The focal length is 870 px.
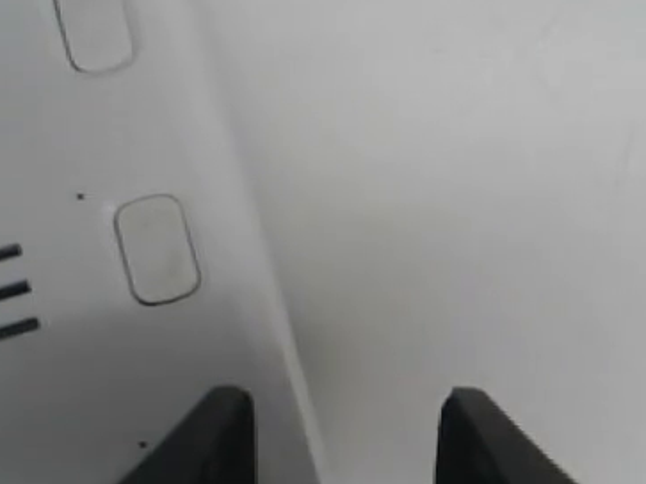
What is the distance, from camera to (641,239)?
16.9cm

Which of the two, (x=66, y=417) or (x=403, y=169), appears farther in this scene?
(x=403, y=169)

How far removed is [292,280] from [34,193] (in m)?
0.050

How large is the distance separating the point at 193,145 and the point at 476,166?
0.056m

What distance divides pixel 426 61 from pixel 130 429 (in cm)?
9.0

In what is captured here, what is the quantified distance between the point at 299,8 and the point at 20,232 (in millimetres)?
71

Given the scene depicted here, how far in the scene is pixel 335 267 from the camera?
0.170 m

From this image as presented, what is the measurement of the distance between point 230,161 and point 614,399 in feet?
0.282

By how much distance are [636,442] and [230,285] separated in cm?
8.2

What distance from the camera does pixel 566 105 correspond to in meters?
0.173

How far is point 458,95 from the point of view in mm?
174

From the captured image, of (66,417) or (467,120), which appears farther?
(467,120)

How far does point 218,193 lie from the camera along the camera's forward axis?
157mm

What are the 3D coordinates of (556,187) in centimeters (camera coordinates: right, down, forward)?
(4.6, -1.1, 17.1)

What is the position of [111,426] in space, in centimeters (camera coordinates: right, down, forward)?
(-3.4, 3.0, 14.3)

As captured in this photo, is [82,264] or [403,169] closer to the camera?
[82,264]

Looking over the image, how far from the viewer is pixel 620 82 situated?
17.3cm

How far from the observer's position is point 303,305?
0.168 metres

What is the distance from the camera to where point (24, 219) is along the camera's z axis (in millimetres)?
149

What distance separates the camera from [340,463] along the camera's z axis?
16.3 centimetres

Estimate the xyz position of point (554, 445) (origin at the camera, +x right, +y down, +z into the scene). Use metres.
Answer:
(0.044, 0.038, 0.165)
